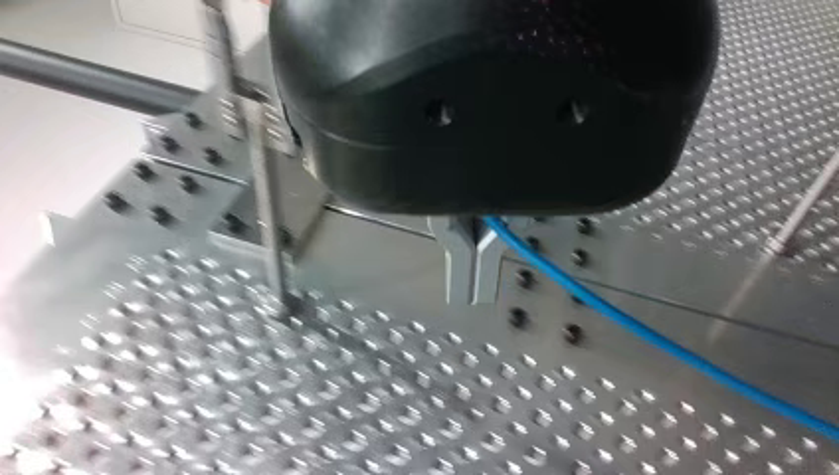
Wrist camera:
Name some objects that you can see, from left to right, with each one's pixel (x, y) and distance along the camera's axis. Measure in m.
black bolt: [113, 200], 0.351 m
black bolt: [141, 171], 0.372 m
black tube: [147, 95], 0.489 m
black bolt: [159, 214], 0.349 m
black bolt: [188, 185], 0.370 m
black bolt: [212, 155], 0.390 m
black bolt: [232, 222], 0.346 m
metal rod: [268, 194], 0.260 m
black bolt: [517, 317], 0.324 m
black bolt: [525, 280], 0.345 m
black bolt: [572, 333], 0.322 m
black bolt: [578, 258], 0.363 m
black bolt: [584, 226], 0.386 m
metal rod: [776, 244], 0.394 m

